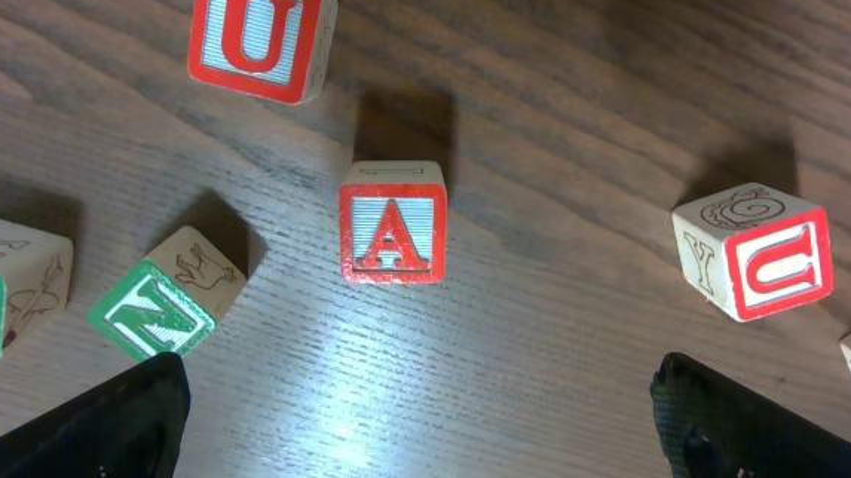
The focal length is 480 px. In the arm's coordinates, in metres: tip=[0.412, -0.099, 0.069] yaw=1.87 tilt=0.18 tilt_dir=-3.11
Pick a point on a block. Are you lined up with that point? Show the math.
Block: at (755, 247)
Spot straight below the gripper: (405, 282)
Gap right in the image ≈ 0.102 m
Gap up in the image ≈ 0.011 m
Image right, in the arm's axes = (cos(yaw), sin(yaw)) = (cos(1.87), sin(1.87)) = (-0.295, 0.956)
Image up, in the arm's axes = (-sin(yaw), cos(yaw)) = (-0.956, -0.295)
Move = gap right × image right + gap up × image up = 0.102 × (-0.295, 0.956) + 0.011 × (-0.956, -0.295) = (-0.041, 0.094) m
Goal = tip + move = (0.412, -0.099) + (-0.041, 0.094) = (0.371, -0.005) m
Length of the move = √((-0.041)² + 0.094²) = 0.103 m
Lined up (within 0.02 m)? 0.103 ≥ 0.02, so no
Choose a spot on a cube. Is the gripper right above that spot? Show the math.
Cube: at (5, 262)
Spot straight below the gripper: (405, 282)
Gap right in the image ≈ -0.121 m
Gap up in the image ≈ 0.003 m
Image right, in the arm's axes = (cos(yaw), sin(yaw)) = (cos(1.87), sin(1.87)) = (-0.295, 0.956)
Image up, in the arm's axes = (-sin(yaw), cos(yaw)) = (-0.956, -0.295)
Move = gap right × image right + gap up × image up = -0.121 × (-0.295, 0.956) + 0.003 × (-0.956, -0.295) = (0.033, -0.117) m
Goal = tip + move = (0.412, -0.099) + (0.033, -0.117) = (0.445, -0.216) m
Length of the move = √(0.033² + (-0.117)²) = 0.122 m
Lined up (within 0.02 m)? 0.122 ≥ 0.02, so no
